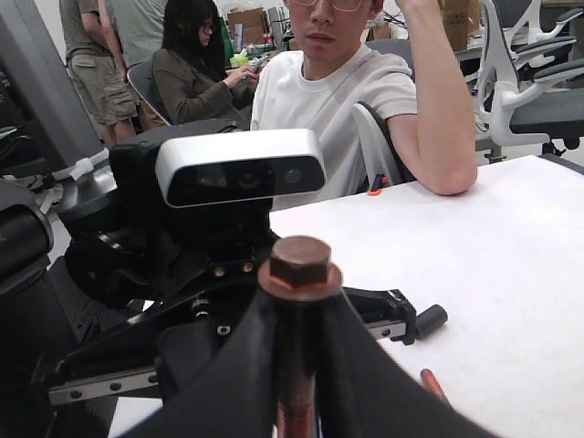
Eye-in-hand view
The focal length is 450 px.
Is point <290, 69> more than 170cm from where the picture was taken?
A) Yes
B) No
B)
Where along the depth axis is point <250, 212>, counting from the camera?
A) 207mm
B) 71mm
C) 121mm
A)
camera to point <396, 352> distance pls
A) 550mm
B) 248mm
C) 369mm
C)
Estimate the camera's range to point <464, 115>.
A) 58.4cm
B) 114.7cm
A)
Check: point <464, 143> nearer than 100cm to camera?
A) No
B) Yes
B)
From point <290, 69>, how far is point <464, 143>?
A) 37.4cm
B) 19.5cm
A)
